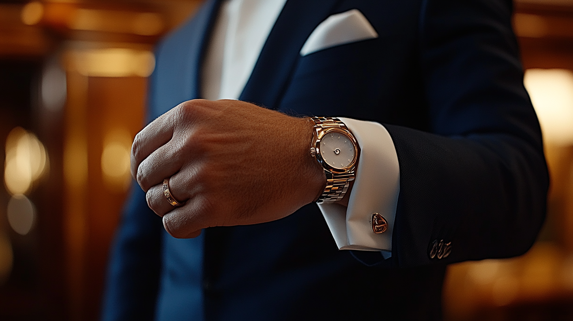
**Question:** Calculate the distance from the white watch dial at (337, 150) to the french cuff at (367, 192). I need it in centimeters. No need to be exact.
**Answer:** ~4 cm

**Question:** Give me the range from the camera to the white pocket square. I need it in centimeters. No need to be exact.
**Answer:** ~54 cm

**Question:** The wristwatch — depth (centimeters)? No need to be exact.
**Answer:** ~41 cm

**Question:** At what distance from the camera does the french cuff at (367, 192) appear (centimeters)? No need to be exact.
**Answer:** ~42 cm

**Question:** I'm trying to figure out if the white watch dial or the point at (205, 246) is closer to the camera. Which?
**Answer:** the white watch dial

